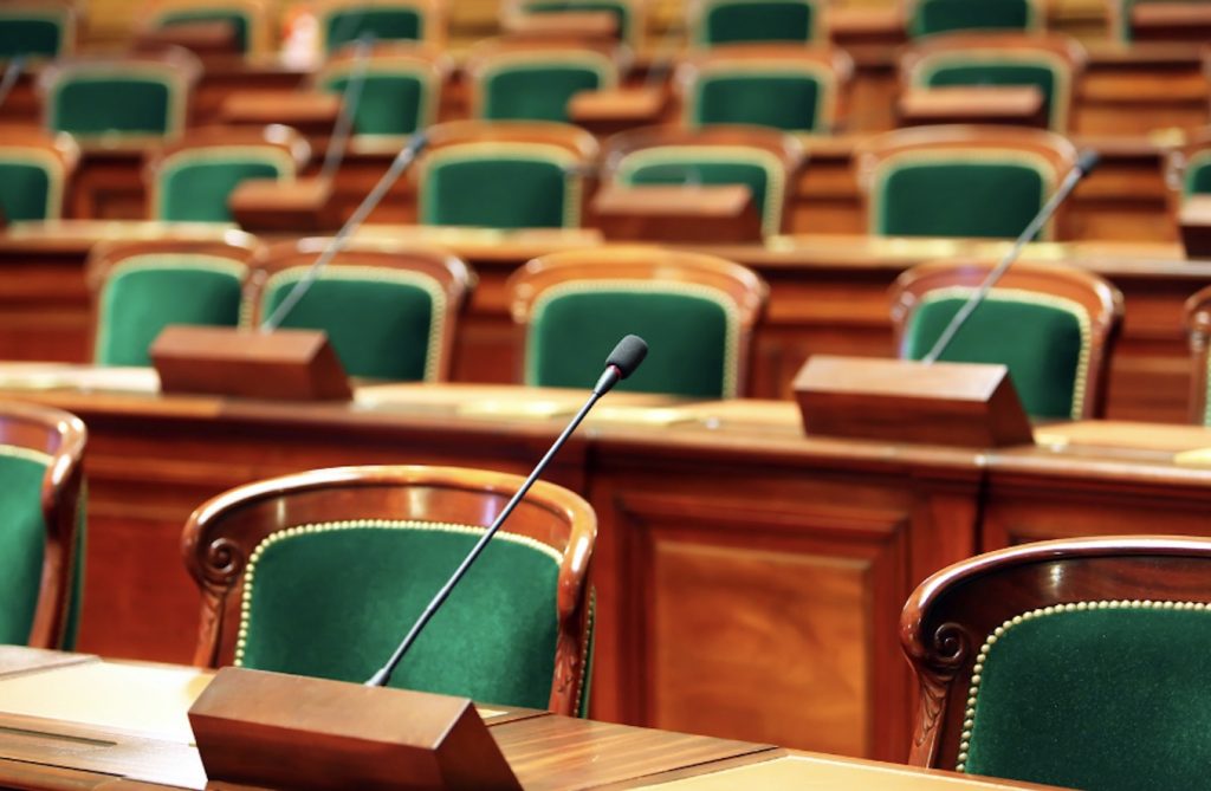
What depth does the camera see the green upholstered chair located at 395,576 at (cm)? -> 341.5 centimeters
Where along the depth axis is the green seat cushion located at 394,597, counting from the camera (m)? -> 3.409 meters
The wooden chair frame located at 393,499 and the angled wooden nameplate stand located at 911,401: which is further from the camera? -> the angled wooden nameplate stand
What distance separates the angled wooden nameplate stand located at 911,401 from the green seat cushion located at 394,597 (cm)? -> 108.1 centimeters
